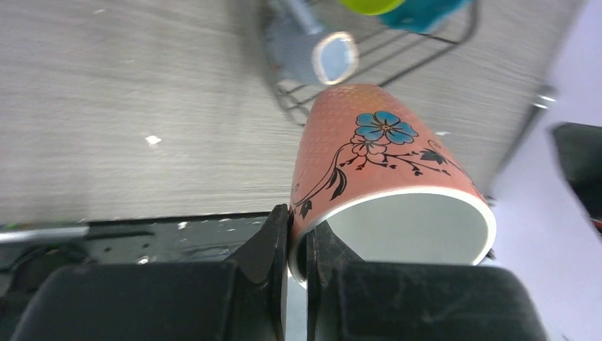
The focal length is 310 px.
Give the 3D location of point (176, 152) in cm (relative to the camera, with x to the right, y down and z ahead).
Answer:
(-14.4, -2.2, 35.3)

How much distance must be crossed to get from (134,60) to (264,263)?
0.972 ft

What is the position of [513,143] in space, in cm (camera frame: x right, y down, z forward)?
(51.3, -6.6, 73.3)

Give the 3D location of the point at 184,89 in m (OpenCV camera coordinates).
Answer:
(-0.125, -0.087, 0.328)

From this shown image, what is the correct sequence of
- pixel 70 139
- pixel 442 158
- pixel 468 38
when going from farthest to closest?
pixel 468 38 > pixel 70 139 > pixel 442 158

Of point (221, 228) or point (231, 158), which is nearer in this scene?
point (231, 158)

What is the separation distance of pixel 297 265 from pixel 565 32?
0.83m

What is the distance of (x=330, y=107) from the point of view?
0.504 feet

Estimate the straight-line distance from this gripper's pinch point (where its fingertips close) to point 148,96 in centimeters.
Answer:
24.5

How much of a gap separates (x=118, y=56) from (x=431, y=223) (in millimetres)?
306

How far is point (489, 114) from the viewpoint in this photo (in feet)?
2.06

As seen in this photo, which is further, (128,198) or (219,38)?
(128,198)

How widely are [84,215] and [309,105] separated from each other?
0.968 feet

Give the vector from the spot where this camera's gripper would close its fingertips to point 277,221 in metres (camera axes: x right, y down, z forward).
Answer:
(-0.006, 0.000, -0.035)

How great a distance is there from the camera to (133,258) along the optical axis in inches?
14.70

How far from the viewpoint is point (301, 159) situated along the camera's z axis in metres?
0.14

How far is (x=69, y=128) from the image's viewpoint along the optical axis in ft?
0.96

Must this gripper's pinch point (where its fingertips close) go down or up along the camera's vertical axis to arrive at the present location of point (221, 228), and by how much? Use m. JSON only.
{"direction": "down", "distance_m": 0.061}

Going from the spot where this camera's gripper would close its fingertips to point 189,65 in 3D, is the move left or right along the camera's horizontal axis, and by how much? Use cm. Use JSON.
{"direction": "left", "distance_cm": 11.5}

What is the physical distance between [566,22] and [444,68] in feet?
1.16

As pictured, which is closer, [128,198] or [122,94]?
[122,94]

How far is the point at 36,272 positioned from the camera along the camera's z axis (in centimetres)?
29.2

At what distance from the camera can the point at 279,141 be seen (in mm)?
413

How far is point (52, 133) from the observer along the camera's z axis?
0.29 m

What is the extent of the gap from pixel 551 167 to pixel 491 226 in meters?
0.78

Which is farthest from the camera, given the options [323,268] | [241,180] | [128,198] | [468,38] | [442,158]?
[468,38]

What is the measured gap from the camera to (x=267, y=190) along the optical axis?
44.0cm
